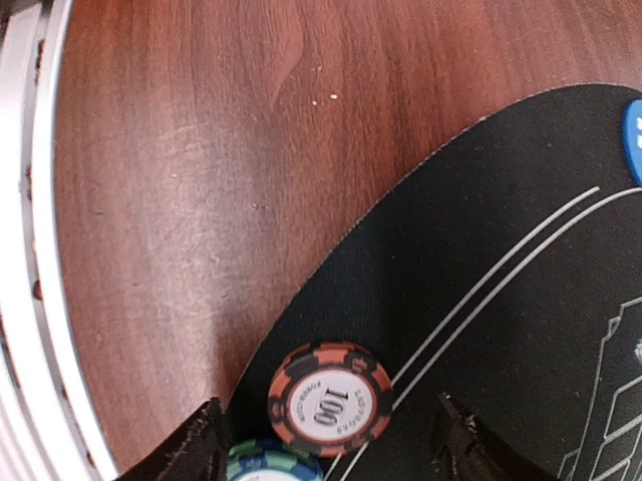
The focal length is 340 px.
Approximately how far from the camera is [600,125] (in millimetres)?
112

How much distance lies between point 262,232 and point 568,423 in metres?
0.165

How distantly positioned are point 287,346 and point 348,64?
0.095 meters

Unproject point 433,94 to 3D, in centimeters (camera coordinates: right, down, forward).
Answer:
(3.7, -5.0, 10.8)

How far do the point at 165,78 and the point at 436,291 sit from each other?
0.386 feet

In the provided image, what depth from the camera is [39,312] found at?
9.7 cm

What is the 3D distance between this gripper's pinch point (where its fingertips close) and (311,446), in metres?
0.015

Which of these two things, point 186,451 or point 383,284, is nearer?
point 186,451

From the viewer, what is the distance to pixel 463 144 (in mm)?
107

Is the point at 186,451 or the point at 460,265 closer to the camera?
the point at 186,451

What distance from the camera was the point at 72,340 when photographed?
3.95 inches

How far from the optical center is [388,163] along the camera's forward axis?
0.107 meters

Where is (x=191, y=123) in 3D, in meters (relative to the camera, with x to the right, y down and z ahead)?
(-0.044, -0.037, 0.101)

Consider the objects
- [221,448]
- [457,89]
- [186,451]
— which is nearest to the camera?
[186,451]

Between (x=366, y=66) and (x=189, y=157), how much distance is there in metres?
0.066

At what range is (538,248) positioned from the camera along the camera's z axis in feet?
0.364

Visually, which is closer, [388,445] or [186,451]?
[186,451]

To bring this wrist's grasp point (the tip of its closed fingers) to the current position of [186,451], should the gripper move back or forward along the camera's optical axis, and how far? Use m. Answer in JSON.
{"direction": "back", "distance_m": 0.028}

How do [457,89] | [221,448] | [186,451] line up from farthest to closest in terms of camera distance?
[457,89], [221,448], [186,451]

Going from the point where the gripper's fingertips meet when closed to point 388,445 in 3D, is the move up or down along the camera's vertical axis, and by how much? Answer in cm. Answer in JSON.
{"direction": "down", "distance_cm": 2.3}

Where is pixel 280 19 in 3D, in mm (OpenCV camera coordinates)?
(-16, -77, 102)

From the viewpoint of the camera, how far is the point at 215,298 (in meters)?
0.104

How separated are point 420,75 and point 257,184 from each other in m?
0.068

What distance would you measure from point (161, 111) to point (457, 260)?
11.2 cm

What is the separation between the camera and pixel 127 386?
4.04 inches

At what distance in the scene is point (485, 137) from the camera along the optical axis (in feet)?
0.351

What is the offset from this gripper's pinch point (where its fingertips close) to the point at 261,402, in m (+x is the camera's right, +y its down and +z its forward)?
(-0.024, 0.001, 0.012)
